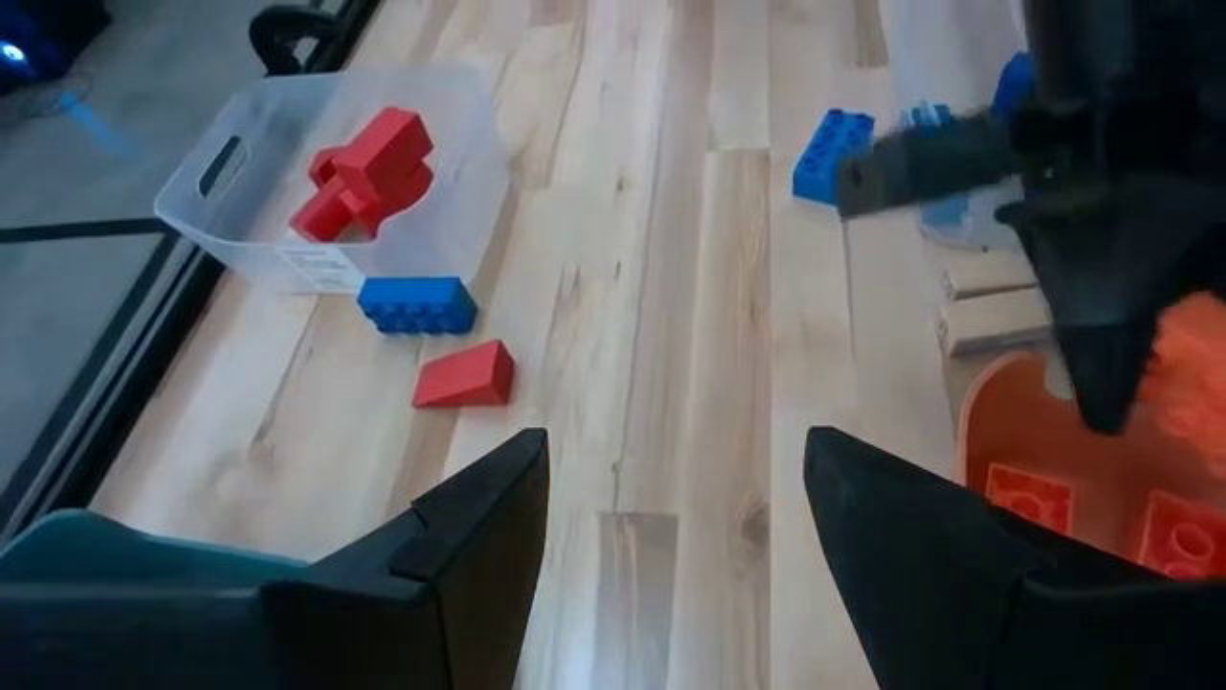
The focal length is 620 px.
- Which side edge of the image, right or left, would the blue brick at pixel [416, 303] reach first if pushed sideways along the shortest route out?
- left
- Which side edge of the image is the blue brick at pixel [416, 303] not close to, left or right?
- right
